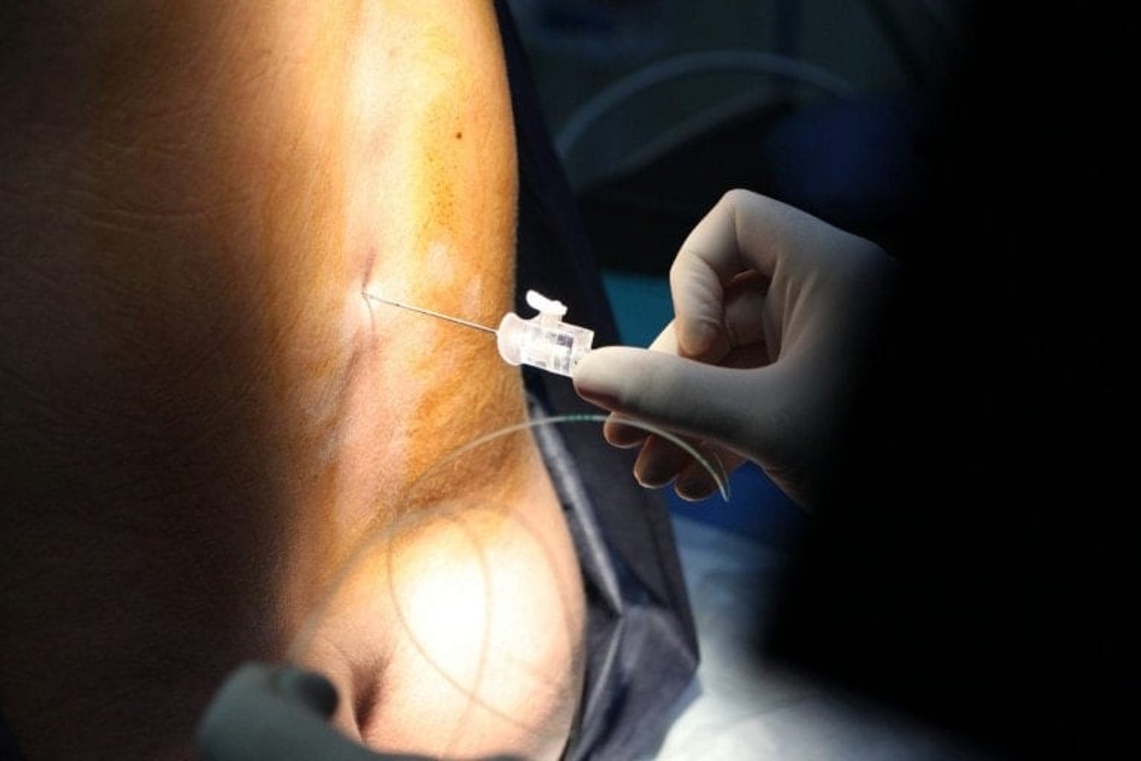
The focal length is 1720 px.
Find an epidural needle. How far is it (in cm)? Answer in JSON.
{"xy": [528, 333], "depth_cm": 53.6}
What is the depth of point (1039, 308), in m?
0.484
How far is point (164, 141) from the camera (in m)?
0.524
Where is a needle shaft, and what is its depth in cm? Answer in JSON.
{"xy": [428, 312], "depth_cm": 60.9}
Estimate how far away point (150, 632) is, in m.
0.539
